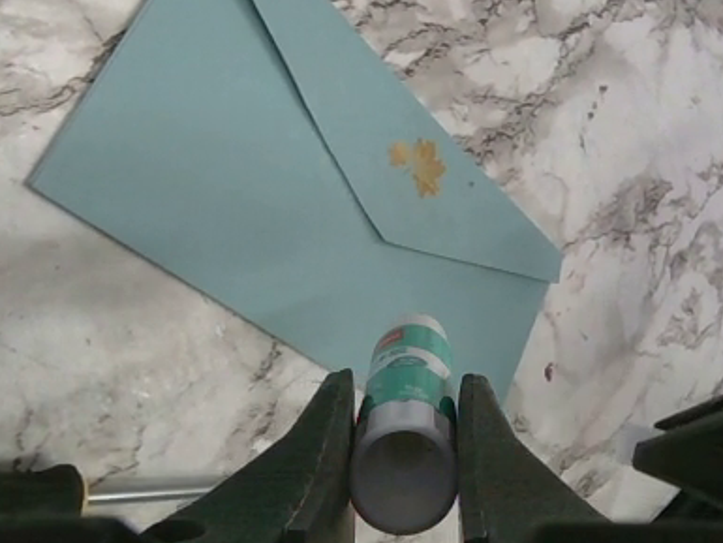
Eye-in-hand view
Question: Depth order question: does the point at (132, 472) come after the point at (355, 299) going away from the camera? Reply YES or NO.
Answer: NO

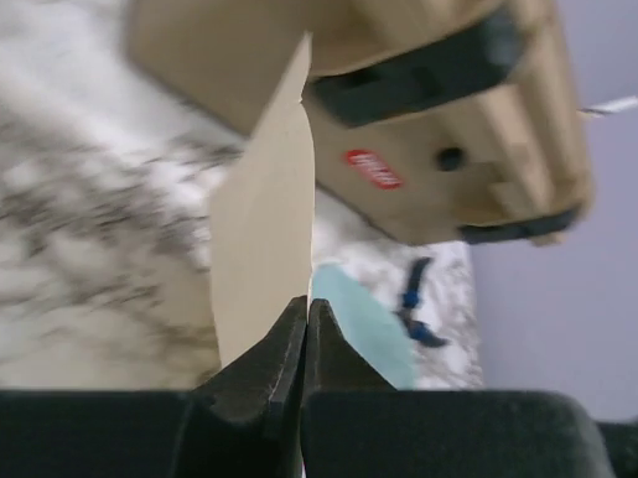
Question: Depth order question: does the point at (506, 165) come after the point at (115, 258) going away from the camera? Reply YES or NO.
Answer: YES

